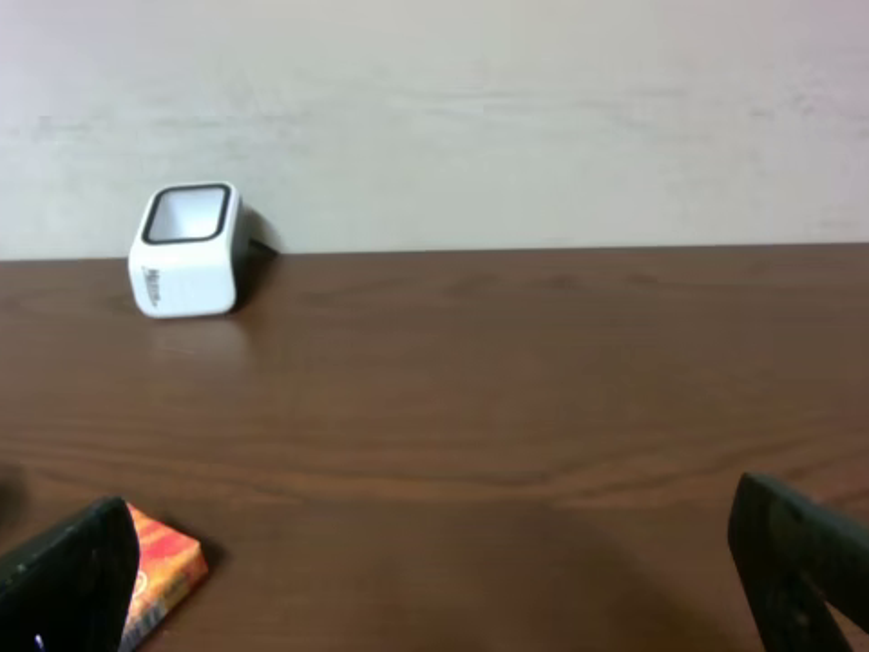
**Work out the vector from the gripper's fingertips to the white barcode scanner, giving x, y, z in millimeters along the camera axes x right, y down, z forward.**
(-191, -96, 388)

